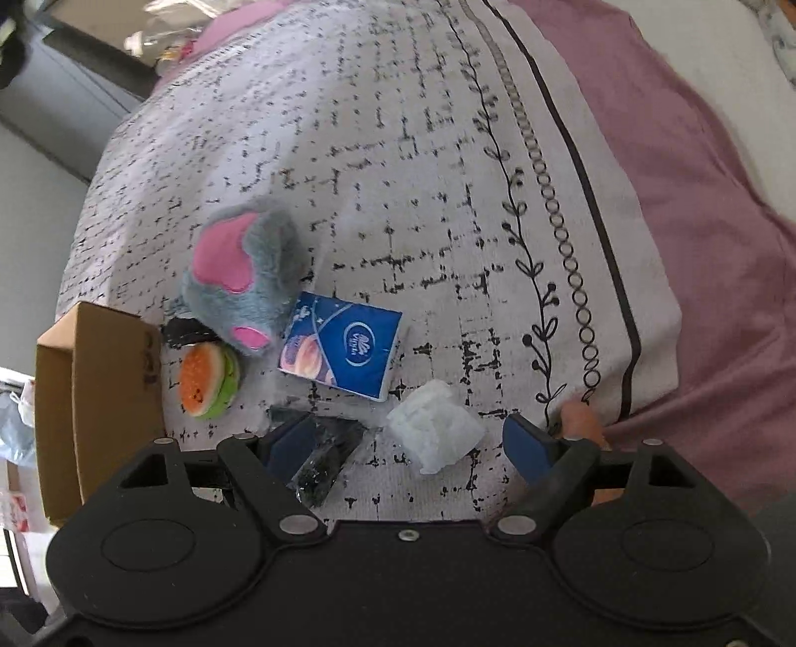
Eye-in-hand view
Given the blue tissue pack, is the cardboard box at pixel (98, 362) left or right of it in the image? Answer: Left
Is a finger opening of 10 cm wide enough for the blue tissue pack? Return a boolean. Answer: True
